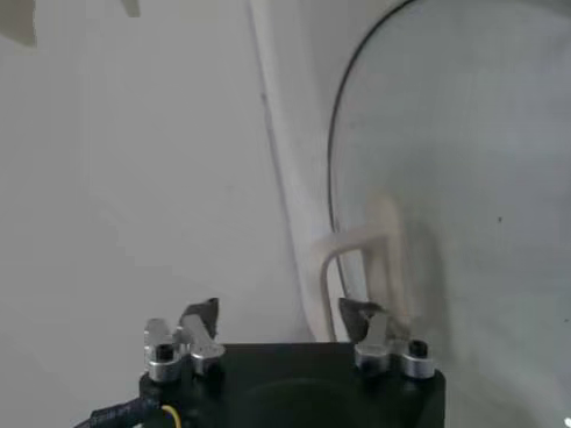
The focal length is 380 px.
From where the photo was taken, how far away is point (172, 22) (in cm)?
46.7

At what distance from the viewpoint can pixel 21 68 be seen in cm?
43.3

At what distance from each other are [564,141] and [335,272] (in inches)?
10.46

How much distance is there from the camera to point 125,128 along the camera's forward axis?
475 mm

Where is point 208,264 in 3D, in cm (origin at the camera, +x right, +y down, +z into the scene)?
(-11.0, 7.2, 53.5)

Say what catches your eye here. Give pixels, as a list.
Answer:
- handle (361, 262)

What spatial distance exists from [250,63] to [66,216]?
31.2 centimetres

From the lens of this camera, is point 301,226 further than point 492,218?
Yes

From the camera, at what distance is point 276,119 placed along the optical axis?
0.482 m

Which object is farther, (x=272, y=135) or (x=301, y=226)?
(x=272, y=135)

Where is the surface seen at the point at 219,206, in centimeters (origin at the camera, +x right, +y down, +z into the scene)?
(-9.2, -1.0, 52.4)

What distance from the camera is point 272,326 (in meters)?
0.577

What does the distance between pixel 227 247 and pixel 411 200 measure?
1.163 ft

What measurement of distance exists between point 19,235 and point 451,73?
51.6 cm

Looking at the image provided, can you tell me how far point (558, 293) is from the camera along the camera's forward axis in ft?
0.474

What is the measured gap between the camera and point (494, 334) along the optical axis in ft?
0.595

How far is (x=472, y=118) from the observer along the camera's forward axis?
164 mm

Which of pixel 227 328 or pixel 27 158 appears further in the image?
pixel 227 328
